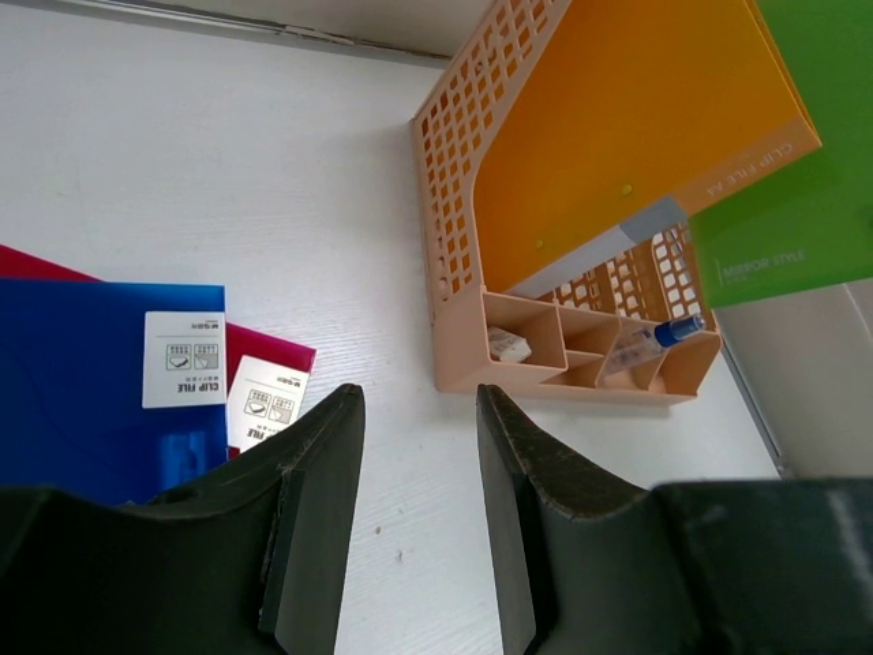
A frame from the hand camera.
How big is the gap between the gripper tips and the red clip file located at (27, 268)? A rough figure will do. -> 35 cm
